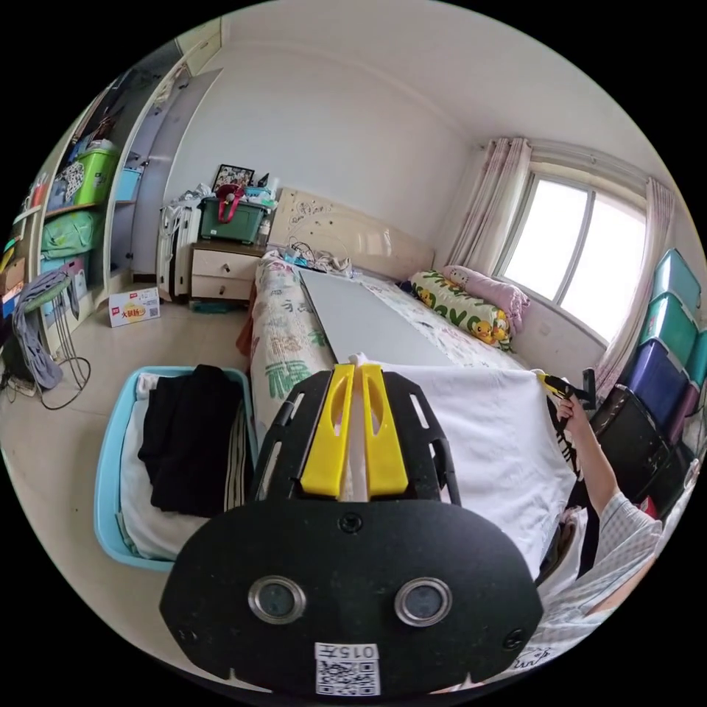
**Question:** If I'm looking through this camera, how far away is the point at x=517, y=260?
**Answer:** I'd say 247 cm.

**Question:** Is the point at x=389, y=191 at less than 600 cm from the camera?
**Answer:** yes

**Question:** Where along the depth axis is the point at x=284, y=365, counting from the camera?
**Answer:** About 65 cm.

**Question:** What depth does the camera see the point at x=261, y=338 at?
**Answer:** About 80 cm.

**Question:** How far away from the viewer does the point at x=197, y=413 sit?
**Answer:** Approximately 62 cm.

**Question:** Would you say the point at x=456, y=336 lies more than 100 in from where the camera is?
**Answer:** no

